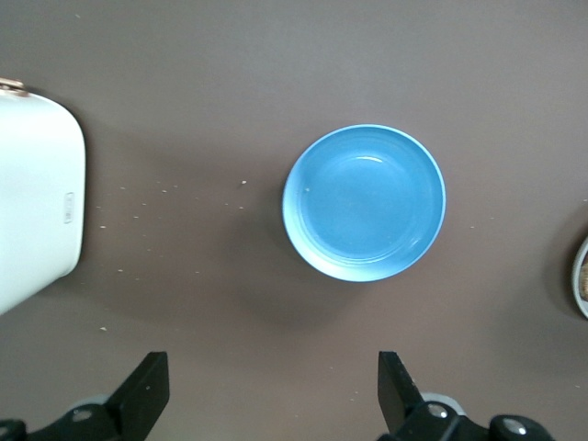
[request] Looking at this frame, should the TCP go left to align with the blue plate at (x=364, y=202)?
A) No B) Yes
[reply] A) No
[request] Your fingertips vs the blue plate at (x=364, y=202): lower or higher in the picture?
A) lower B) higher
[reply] A) lower
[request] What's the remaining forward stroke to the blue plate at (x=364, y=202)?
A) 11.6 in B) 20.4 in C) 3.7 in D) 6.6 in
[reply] A) 11.6 in
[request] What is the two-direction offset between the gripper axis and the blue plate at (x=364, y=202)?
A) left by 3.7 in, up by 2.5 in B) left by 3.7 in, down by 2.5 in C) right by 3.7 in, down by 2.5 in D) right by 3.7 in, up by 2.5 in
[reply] D) right by 3.7 in, up by 2.5 in
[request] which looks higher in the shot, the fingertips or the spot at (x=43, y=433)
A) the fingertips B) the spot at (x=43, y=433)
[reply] A) the fingertips
